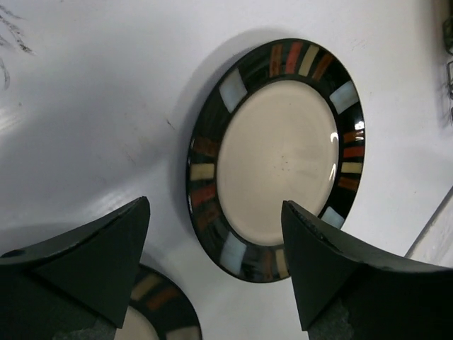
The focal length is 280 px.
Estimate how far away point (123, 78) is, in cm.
18.5
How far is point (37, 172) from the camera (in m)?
0.167
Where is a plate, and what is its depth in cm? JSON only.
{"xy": [279, 134], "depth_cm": 26.1}
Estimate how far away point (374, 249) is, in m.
0.084
